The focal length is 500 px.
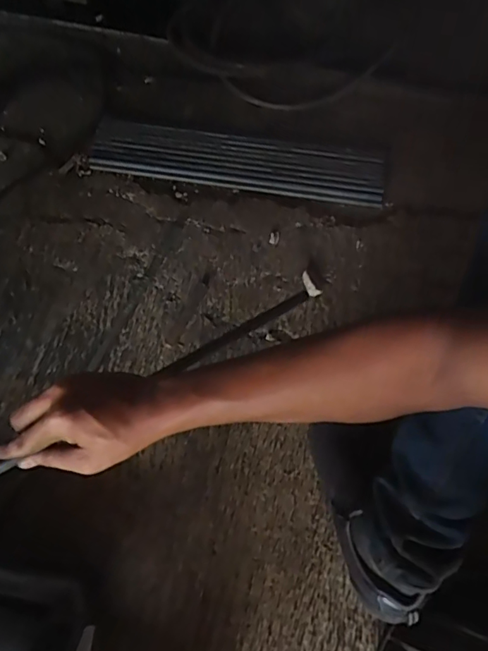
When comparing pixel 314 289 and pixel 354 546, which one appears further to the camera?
pixel 314 289

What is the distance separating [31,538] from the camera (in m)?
0.58

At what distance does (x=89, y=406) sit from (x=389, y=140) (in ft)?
2.82

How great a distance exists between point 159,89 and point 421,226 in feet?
1.89

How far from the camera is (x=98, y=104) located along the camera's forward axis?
3.081 feet

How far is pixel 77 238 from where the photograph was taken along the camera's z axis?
0.79 metres

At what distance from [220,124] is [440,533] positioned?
80.1 cm

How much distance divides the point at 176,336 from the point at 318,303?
22.2 cm

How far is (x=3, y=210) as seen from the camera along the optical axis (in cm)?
81.2

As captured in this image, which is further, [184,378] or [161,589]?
[161,589]

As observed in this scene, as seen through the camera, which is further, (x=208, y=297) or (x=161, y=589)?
(x=208, y=297)

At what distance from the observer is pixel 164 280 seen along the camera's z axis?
76.6 cm

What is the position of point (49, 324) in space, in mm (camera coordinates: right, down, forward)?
(-279, -1, 718)

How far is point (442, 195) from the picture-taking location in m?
1.15

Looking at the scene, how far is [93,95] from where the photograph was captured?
0.94 meters

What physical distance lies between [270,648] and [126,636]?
0.538 feet

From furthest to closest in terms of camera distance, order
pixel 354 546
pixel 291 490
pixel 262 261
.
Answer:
pixel 262 261, pixel 291 490, pixel 354 546

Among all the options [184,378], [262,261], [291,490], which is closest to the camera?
[184,378]

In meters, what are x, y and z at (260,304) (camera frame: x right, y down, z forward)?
(0.025, -0.032, 0.764)

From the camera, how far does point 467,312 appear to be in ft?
1.18

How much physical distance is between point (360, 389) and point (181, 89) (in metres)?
0.82

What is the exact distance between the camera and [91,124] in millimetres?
901

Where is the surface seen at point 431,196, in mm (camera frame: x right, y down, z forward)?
(429, -296, 1146)
